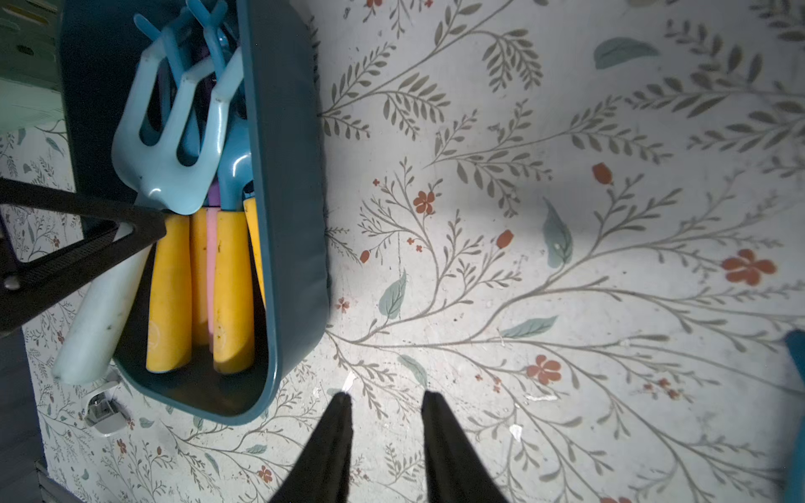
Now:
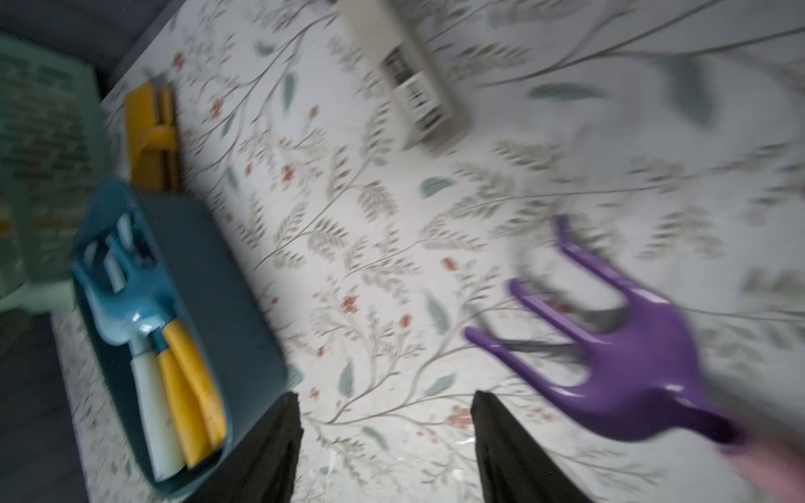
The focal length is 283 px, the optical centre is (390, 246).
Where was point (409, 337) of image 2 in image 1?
[503, 261]
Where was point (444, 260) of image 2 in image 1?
[595, 168]
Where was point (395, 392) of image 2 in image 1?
[459, 324]
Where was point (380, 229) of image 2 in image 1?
[506, 105]
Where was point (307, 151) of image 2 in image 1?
out of view
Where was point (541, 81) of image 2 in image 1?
out of view
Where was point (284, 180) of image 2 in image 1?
[368, 4]
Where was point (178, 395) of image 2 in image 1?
[165, 265]
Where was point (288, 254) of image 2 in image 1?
[347, 118]
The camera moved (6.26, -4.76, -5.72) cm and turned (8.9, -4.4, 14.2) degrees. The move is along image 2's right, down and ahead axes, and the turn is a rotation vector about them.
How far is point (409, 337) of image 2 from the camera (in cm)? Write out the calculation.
Match in image 1: (503, 261)
Lens distortion: small
With the camera's turn undone = (503, 261) rotated by (-8.9, 4.4, -14.2) degrees = (536, 274)
Parallax in x = 536 − 409 = 127 px
Pixels from centre = 536 − 390 = 146 px
Depth = (focal length × move right − pixels from centre × move ahead) / parallax = (283 × 6.26 − 146 × (-5.72)) / 127 = (1771.58 − (-835.12)) / 127 = 2606.7 / 127 = 20.5 cm
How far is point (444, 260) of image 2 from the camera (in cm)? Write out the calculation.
Match in image 1: (595, 168)
Lens distortion: small
With the camera's turn undone = (595, 168) rotated by (-8.9, 4.4, -14.2) degrees = (599, 160)
Parallax in x = 599 − 444 = 155 px
Pixels from centre = 599 − 390 = 209 px
Depth = (focal length × move right − pixels from centre × move ahead) / parallax = (283 × 6.26 − 209 × (-5.72)) / 155 = (1771.58 − (-1195.48)) / 155 = 2967.06 / 155 = 19.1 cm
